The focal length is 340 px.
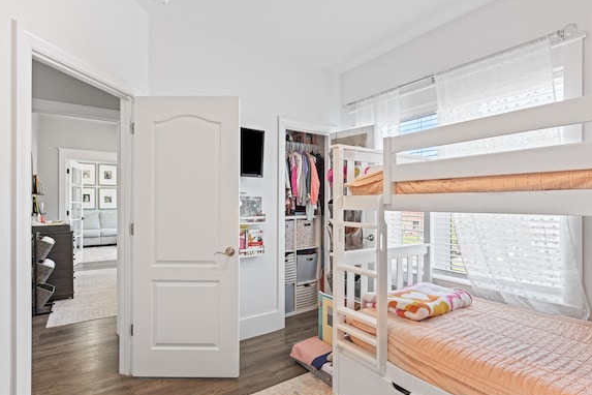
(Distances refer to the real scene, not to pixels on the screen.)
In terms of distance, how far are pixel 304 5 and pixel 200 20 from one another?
906 mm

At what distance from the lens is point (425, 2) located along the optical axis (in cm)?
260

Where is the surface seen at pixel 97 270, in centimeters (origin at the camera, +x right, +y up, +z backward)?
(-350, -129, -603)

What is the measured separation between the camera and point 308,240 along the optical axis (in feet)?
13.3

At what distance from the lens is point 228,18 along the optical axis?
9.43 ft

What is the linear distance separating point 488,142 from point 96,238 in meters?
8.92

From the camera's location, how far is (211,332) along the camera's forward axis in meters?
2.56

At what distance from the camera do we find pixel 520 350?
1.62m

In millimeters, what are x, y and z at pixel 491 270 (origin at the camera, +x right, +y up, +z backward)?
(1432, -534, -2430)

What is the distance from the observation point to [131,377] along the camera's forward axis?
2.53 meters

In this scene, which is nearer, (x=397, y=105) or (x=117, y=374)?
(x=117, y=374)

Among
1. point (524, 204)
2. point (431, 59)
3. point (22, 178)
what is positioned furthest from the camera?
point (431, 59)

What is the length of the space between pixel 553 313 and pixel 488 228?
68 cm

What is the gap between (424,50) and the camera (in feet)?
9.94

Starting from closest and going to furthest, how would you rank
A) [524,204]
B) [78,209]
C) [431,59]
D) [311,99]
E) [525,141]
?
[524,204] < [525,141] < [431,59] < [311,99] < [78,209]

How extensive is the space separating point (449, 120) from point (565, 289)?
4.75ft

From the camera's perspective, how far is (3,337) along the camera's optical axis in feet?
5.05

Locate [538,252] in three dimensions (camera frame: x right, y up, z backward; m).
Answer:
(1.63, -0.37, -2.22)

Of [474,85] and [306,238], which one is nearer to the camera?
[474,85]

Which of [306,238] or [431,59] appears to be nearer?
[431,59]

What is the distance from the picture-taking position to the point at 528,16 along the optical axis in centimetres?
234

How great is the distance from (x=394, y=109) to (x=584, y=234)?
6.03 feet

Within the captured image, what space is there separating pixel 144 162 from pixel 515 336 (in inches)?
104
